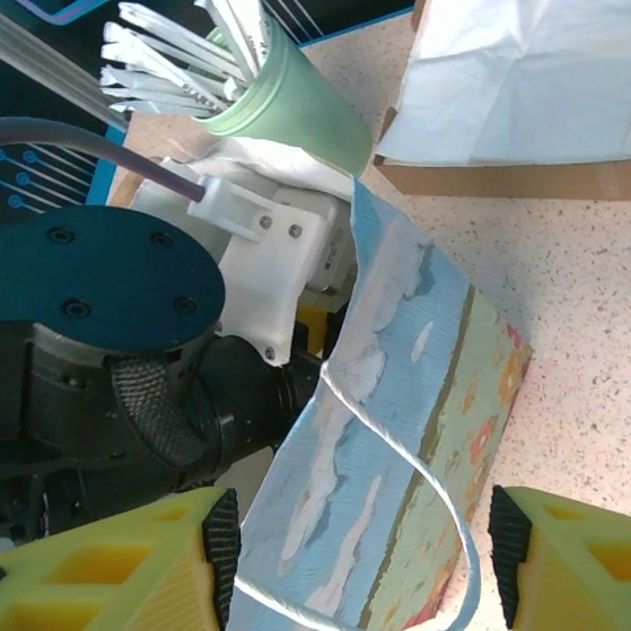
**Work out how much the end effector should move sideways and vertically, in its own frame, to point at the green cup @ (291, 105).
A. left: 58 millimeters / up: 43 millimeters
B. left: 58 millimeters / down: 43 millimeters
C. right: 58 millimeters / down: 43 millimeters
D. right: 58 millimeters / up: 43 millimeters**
A

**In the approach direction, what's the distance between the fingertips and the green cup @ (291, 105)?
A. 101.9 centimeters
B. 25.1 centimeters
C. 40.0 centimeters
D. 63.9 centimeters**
C

